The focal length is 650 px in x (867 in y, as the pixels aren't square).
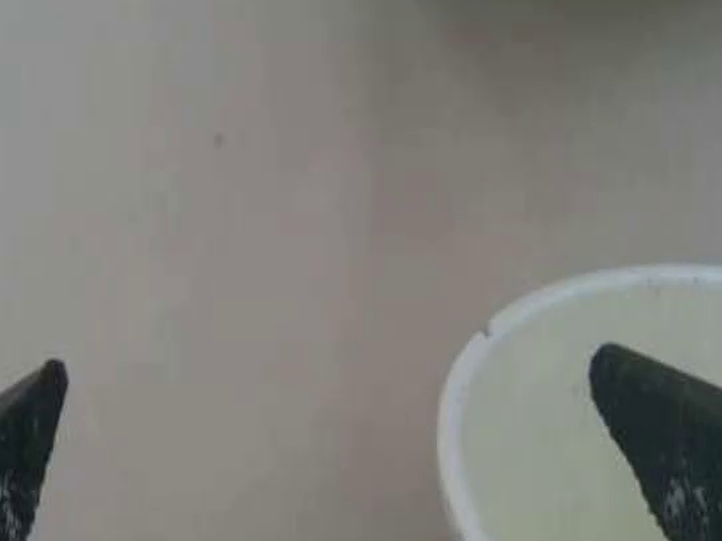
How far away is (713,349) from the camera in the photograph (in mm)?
299

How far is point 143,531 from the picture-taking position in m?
0.478

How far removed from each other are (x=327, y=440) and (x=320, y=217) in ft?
0.428

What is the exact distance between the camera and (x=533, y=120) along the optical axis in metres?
0.421

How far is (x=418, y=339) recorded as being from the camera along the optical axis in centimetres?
45.8

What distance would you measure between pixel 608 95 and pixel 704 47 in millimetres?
58

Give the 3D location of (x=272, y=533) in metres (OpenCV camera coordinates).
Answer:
(-0.069, 0.154, 0.495)

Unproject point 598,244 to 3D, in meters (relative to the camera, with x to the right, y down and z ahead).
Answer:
(0.155, -0.012, 0.454)

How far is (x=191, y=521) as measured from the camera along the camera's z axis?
0.481 meters

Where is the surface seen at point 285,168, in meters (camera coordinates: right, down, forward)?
(-0.048, -0.047, 0.407)

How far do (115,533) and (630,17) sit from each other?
1.445 ft

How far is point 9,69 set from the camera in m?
0.366

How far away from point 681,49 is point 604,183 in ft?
0.233

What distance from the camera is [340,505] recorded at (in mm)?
495

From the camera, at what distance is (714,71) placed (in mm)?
429

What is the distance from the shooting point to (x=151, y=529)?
479mm

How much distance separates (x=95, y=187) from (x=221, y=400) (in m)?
0.141

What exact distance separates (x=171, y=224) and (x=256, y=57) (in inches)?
3.78
